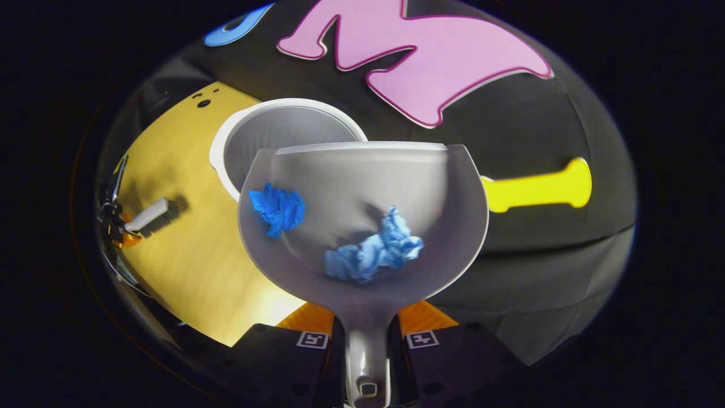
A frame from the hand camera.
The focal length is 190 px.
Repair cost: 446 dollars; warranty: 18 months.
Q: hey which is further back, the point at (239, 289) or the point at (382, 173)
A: the point at (239, 289)
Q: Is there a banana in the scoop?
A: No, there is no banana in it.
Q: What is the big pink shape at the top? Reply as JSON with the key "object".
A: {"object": "letter M"}
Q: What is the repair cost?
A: The repair cost is 446 dollars.
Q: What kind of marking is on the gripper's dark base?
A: Black-and-white square tags
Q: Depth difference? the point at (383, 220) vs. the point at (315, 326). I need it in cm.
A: 7.7 centimeters
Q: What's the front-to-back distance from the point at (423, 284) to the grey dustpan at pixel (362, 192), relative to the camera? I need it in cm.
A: 4.5 centimeters
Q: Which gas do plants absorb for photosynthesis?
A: Plants absorb carbon dioxide for photosynthesis.
